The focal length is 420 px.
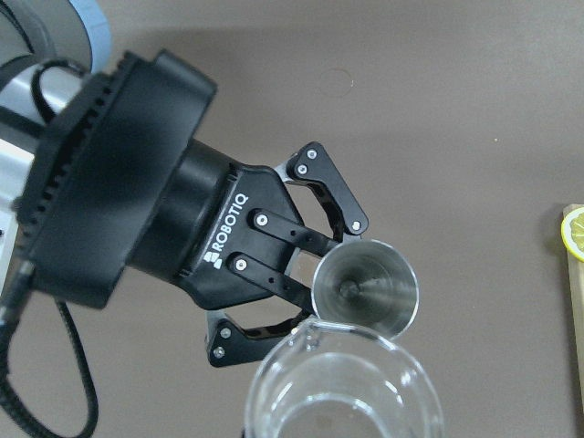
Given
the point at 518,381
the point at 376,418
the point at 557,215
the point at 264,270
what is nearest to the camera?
the point at 376,418

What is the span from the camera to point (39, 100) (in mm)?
167

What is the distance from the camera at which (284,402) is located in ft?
0.451

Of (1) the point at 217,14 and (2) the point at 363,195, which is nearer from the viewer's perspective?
(2) the point at 363,195

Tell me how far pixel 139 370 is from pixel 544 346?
0.386 m

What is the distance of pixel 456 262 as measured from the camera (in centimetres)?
42.7

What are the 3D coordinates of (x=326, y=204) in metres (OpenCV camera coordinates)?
(0.020, -0.008, 0.250)

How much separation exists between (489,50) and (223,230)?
1.505 feet

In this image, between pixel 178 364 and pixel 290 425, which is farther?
pixel 178 364

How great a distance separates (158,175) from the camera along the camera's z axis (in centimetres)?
14.9

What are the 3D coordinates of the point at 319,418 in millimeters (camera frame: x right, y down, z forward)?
(9, 65, 137)

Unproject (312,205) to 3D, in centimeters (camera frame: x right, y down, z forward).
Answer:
(2.1, -1.3, 45.6)

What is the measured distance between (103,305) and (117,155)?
2.18 inches

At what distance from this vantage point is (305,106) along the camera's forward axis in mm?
499

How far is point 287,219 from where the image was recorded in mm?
218

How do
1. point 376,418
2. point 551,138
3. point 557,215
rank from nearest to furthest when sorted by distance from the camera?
1. point 376,418
2. point 557,215
3. point 551,138

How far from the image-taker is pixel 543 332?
1.314ft

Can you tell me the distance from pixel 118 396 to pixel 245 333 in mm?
249

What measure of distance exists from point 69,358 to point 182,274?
287mm

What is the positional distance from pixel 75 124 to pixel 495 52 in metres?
0.515

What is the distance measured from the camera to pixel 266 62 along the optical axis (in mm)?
524

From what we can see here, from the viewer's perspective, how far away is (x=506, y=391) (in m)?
0.385

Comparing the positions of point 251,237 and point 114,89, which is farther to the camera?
point 251,237
